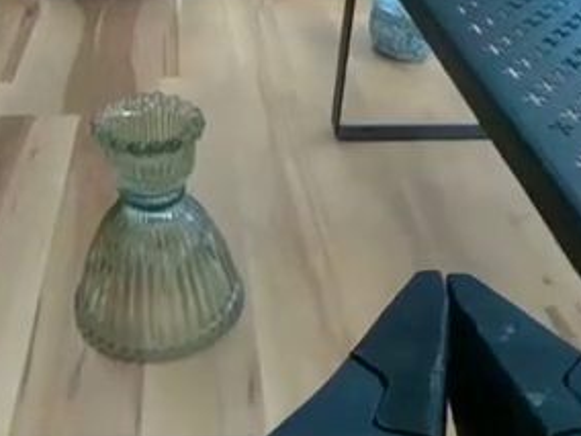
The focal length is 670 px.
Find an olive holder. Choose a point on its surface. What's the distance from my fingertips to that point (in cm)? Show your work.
Where the fingertips would meet: at (456, 297), depth ~ 10.9 cm
Olive holder: at (156, 232), depth ~ 25.5 cm
Forward = object depth - fingertip depth = 25.5 - 10.9 = 14.6 cm
Right of the fingertips ~ -10.0 cm
Down from the fingertips ~ 0.0 cm
Straight-line distance = sqrt(forward**2 + right**2 + down**2) = sqrt(14.6**2 + (-10.0)**2 + 0.0**2) = 17.7 cm
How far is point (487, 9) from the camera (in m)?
0.244
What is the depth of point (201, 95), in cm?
43.3
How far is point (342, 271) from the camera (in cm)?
32.0
